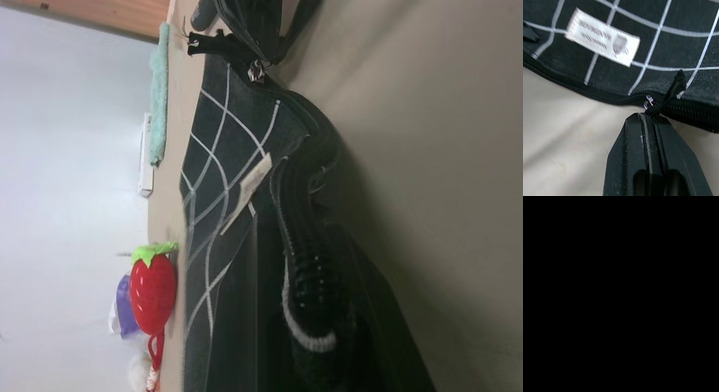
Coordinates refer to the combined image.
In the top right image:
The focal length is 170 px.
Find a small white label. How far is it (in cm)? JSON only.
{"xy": [602, 37], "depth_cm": 12.1}
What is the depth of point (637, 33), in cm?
12.2
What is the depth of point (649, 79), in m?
0.115
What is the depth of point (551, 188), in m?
0.102
